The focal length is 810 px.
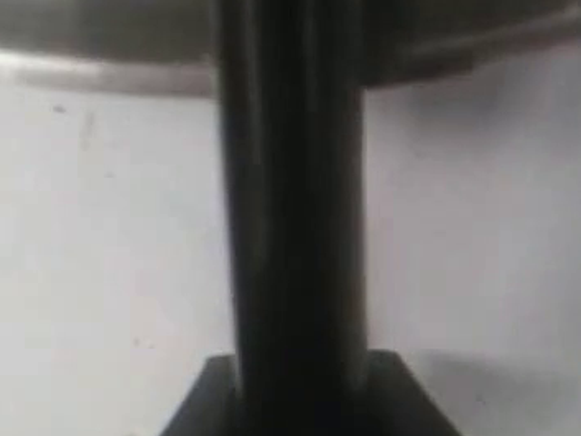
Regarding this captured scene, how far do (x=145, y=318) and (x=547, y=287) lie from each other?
0.195ft

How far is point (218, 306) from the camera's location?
0.12 meters

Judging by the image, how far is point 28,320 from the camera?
0.13 metres

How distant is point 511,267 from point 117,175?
0.180ft

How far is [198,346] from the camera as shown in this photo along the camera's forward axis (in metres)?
0.13

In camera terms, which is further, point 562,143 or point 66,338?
point 66,338

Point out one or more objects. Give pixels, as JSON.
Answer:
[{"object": "knife", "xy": [288, 122]}]

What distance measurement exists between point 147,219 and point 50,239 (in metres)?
0.02

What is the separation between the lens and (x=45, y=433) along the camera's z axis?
0.471 ft

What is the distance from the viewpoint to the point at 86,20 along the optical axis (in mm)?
102

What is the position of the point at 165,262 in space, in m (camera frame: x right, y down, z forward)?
(-0.018, 0.007, 0.119)

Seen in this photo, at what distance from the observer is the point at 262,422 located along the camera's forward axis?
0.332 feet

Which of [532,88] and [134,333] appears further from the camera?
[134,333]

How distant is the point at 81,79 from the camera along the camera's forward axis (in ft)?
0.35

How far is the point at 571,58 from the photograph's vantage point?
94mm

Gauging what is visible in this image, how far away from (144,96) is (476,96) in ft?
0.14

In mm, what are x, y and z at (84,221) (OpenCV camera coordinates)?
(-30, 0, 118)
